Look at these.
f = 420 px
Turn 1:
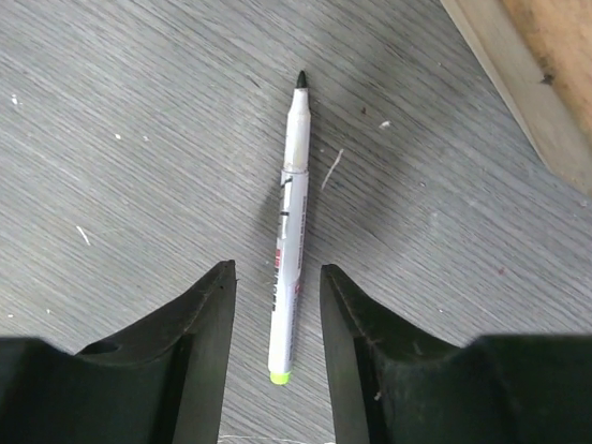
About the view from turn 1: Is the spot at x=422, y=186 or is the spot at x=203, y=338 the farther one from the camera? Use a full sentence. Comparing the spot at x=203, y=338 and the spot at x=422, y=186, the more distant object is the spot at x=422, y=186.
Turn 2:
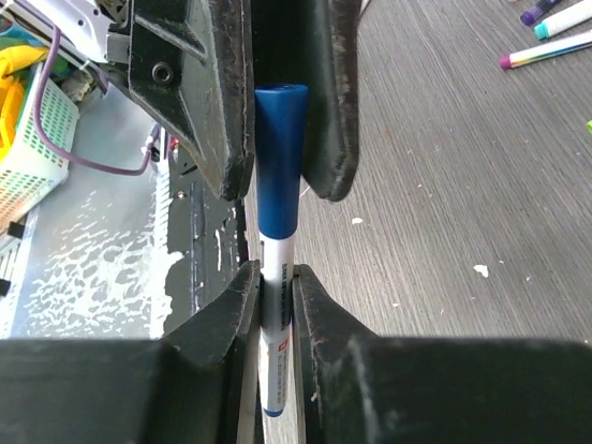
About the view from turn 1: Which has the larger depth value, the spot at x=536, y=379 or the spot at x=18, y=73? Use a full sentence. Comparing the spot at x=18, y=73 and the spot at x=536, y=379, the more distant object is the spot at x=18, y=73.
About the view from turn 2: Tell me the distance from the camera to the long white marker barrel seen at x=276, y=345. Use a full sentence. Relative to the camera, the long white marker barrel seen at x=276, y=345 sits at a depth of 13.8cm.
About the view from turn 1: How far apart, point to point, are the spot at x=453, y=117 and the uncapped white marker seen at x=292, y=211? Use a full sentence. The straight-line distance between the spot at x=453, y=117 and the uncapped white marker seen at x=292, y=211 is 6.5cm.
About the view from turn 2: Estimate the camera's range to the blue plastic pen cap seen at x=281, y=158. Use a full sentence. The distance between the lens and the blue plastic pen cap seen at x=281, y=158 is 9.9cm.
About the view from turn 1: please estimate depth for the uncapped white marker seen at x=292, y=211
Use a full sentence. The range from the camera to the uncapped white marker seen at x=292, y=211 is 15.8cm.
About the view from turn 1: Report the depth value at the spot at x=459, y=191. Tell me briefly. The scene depth at the spot at x=459, y=191 is 15.7cm.
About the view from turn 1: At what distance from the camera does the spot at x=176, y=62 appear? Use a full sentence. The picture puts the spot at x=176, y=62 at a depth of 15.1cm.
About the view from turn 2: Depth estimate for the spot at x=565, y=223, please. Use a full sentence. The range from the camera to the spot at x=565, y=223 is 26.2cm.
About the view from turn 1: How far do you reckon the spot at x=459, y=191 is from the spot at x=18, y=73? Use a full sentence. A string stretched from the spot at x=459, y=191 to the spot at x=18, y=73 would measure 17.5cm.
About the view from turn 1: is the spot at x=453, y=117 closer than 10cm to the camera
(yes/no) no
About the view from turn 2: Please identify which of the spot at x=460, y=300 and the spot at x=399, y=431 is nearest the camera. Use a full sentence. In the comparison between the spot at x=460, y=300 and the spot at x=399, y=431, the closer to the camera is the spot at x=399, y=431.
